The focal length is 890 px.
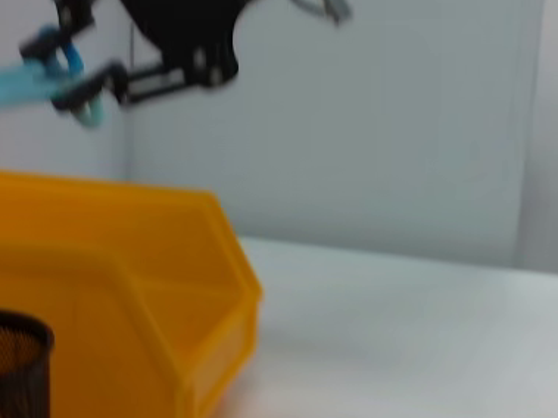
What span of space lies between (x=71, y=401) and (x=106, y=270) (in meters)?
0.08

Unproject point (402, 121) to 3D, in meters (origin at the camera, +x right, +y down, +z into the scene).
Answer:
(0.119, -0.084, 0.861)

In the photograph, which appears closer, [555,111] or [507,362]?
[507,362]

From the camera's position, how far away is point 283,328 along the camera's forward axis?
673mm

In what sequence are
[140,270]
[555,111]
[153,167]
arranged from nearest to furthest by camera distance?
1. [140,270]
2. [153,167]
3. [555,111]

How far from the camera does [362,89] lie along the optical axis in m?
0.86

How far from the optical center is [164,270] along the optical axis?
1.856ft

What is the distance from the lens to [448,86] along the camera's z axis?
84.3 cm

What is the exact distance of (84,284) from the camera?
435 millimetres

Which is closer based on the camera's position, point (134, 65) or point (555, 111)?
point (134, 65)

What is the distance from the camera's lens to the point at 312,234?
2.989ft

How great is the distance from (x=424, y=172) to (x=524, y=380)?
30.4cm

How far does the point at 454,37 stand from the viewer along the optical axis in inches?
32.70

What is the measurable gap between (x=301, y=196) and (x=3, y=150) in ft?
1.06

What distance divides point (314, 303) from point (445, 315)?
104mm

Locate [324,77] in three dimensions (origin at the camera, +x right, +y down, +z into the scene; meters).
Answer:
(0.044, -0.128, 0.868)

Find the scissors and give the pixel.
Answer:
[19,84]

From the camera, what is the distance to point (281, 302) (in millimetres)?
726
